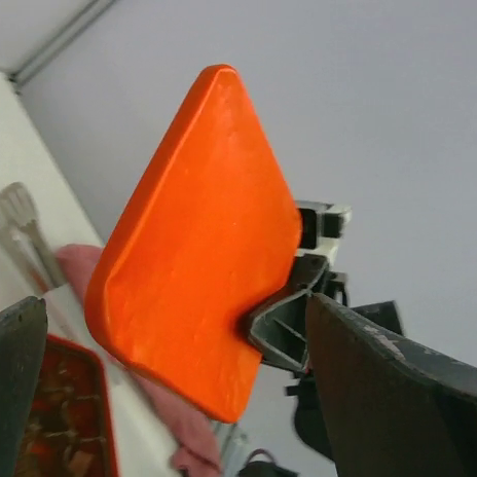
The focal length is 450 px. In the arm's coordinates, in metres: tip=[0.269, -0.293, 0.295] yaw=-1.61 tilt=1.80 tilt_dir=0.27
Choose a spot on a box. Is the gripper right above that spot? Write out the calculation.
Box: pixel (93, 411)
Spot straight below the gripper: left of the image
Gap right in the image ≈ 0.159 m
Gap up in the image ≈ 0.190 m
Image right, in the arm's axes = (cos(yaw), sin(yaw)) = (cos(-1.61), sin(-1.61)) = (-0.039, -0.999)
Image up, in the arm's axes = (-sin(yaw), cos(yaw)) = (0.999, -0.039)
Move = gap right * image right + gap up * image up = 0.159 * (-0.039, -0.999) + 0.190 * (0.999, -0.039) = (0.184, -0.166) m
New position = tip + move = (0.269, -0.293) + (0.184, -0.166) = (0.453, -0.459) m
Length of the move = sqrt(0.184^2 + (-0.166)^2) = 0.248 m
Lined up (within 0.02 m)? 0.248 >= 0.02, so no
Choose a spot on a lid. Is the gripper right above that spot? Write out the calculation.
Lid: pixel (200, 236)
Spot straight below the gripper: left of the image
Gap right in the image ≈ 0.034 m
Gap up in the image ≈ 0.111 m
Image right, in the arm's axes = (cos(yaw), sin(yaw)) = (cos(-1.61), sin(-1.61)) = (-0.039, -0.999)
Image up, in the arm's axes = (-sin(yaw), cos(yaw)) = (0.999, -0.039)
Move = gap right * image right + gap up * image up = 0.034 * (-0.039, -0.999) + 0.111 * (0.999, -0.039) = (0.110, -0.038) m
New position = tip + move = (0.269, -0.293) + (0.110, -0.038) = (0.379, -0.331) m
Length of the move = sqrt(0.110^2 + (-0.038)^2) = 0.116 m
Lined up (within 0.02 m)? 0.116 >= 0.02, so no
